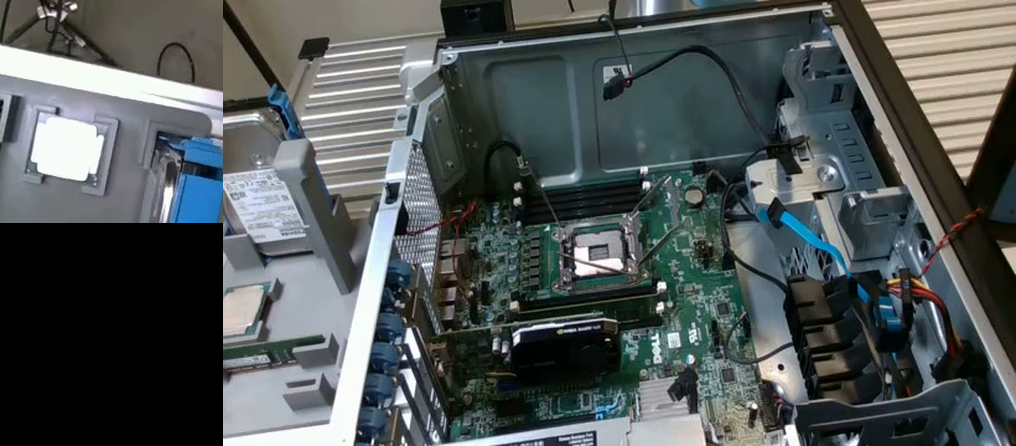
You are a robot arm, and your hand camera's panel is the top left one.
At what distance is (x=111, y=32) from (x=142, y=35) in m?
0.082

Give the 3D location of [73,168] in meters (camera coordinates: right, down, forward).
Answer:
(-0.027, 0.042, 0.337)

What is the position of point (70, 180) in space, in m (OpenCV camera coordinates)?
(-0.031, 0.052, 0.350)

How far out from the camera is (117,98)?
1.148 feet

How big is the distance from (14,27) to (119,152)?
36.20 inches

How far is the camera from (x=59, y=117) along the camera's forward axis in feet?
1.117

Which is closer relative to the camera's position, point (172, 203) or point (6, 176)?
point (172, 203)

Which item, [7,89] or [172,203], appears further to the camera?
[7,89]

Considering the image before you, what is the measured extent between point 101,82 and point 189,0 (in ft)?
2.971

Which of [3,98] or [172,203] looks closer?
[172,203]

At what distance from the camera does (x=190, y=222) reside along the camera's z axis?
194 mm

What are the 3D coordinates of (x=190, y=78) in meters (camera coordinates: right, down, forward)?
(0.210, -0.088, 1.177)

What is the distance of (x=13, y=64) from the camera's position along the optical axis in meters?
0.358

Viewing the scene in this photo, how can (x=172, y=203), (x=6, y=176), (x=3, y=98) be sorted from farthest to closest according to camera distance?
(x=6, y=176) > (x=3, y=98) > (x=172, y=203)

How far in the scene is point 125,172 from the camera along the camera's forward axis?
0.348 metres

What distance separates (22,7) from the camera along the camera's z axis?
3.929 feet

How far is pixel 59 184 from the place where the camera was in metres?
0.351

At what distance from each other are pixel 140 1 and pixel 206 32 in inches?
7.71

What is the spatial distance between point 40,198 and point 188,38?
35.80 inches

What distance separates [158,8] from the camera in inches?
46.84

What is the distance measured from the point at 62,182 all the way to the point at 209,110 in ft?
0.419

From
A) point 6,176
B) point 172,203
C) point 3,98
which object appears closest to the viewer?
point 172,203

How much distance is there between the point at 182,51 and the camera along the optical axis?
1181 millimetres
